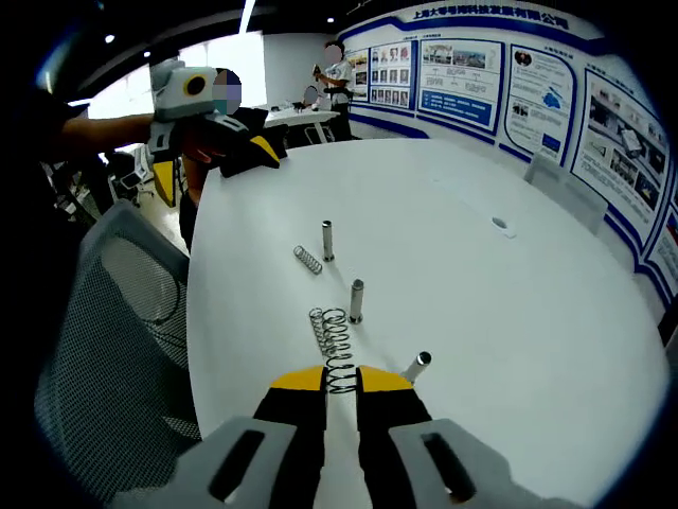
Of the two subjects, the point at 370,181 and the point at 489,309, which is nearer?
the point at 489,309

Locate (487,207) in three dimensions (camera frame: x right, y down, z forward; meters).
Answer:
(0.358, -0.136, 0.458)

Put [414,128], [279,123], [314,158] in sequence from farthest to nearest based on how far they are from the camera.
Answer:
[414,128], [279,123], [314,158]

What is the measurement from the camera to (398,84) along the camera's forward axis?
7.808 ft

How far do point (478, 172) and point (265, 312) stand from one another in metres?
0.82

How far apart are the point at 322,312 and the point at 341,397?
9.9 centimetres

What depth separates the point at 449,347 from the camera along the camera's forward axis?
0.703ft

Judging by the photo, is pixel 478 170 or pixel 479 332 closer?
pixel 479 332

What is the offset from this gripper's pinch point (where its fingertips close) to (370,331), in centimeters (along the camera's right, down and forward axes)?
(2.5, 1.3, 10.8)

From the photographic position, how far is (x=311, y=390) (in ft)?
0.26

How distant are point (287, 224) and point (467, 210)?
38.4 cm

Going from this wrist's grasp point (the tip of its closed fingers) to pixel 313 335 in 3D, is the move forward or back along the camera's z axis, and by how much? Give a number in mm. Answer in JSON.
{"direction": "forward", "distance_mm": 104}

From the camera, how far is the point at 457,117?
188.0 centimetres

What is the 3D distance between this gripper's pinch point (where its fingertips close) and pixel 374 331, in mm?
113

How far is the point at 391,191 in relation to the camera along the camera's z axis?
0.48m

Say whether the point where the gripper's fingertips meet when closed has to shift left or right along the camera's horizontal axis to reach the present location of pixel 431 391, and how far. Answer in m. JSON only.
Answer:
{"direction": "right", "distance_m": 0.083}

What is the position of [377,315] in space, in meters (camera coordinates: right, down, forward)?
(0.040, 0.061, 0.249)

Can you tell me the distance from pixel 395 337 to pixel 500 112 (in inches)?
94.48

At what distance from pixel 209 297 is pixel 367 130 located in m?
4.21

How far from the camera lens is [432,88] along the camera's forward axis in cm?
194.7

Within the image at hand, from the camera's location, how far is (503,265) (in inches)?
12.15

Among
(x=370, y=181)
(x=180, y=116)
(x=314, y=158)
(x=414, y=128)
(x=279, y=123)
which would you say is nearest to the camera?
(x=180, y=116)

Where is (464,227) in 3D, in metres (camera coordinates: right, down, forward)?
(0.236, -0.067, 0.386)

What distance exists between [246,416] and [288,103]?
13.290 ft

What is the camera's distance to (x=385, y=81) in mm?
2563

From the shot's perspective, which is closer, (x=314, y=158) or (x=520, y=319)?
(x=520, y=319)

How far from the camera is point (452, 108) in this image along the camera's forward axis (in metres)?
1.87
